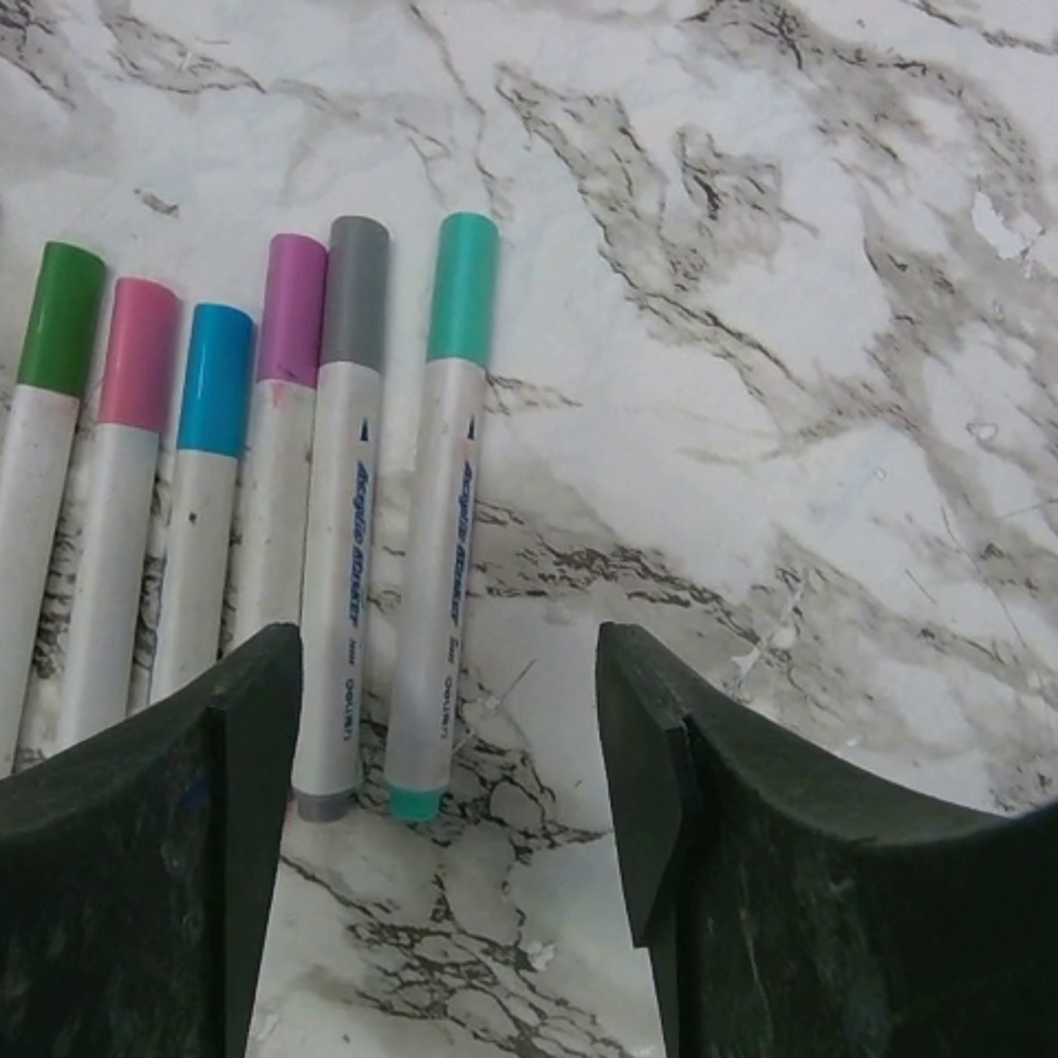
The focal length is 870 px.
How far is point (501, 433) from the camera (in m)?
0.184
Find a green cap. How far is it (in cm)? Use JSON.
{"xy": [463, 303], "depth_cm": 17.5}
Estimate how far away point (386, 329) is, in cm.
18.5
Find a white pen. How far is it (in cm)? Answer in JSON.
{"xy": [144, 307], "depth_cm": 17.5}
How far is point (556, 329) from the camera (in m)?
0.184
